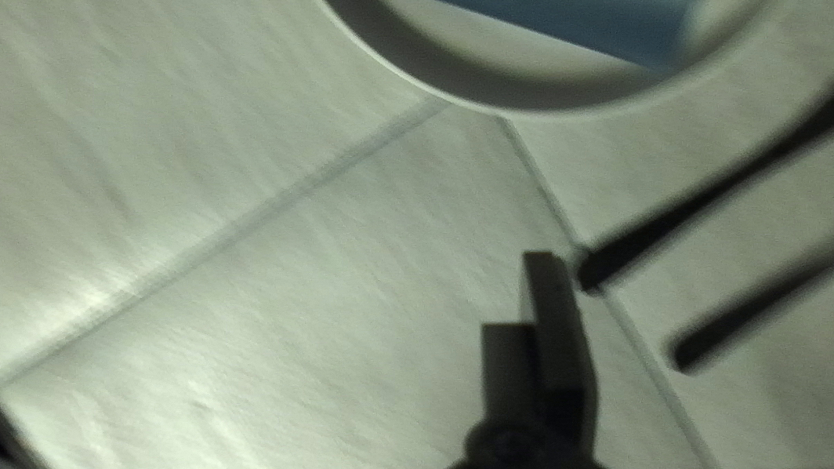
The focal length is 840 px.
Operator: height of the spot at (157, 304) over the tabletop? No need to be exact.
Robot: Its height is 0 centimeters.
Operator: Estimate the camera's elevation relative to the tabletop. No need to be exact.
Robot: The camera is at 40 centimeters.
